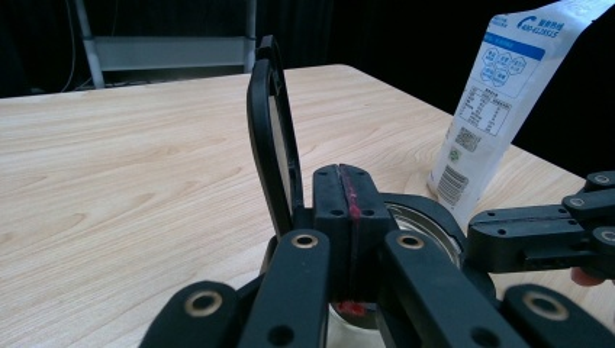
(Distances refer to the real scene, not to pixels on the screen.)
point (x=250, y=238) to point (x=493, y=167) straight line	206 millimeters
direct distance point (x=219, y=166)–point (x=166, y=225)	88 millimeters
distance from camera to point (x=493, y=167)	259 millimeters
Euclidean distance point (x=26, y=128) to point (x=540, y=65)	456 millimeters
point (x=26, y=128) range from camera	316 millimeters
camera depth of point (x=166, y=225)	242 millimeters
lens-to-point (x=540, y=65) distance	214 millimeters
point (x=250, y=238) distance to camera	244 millimeters
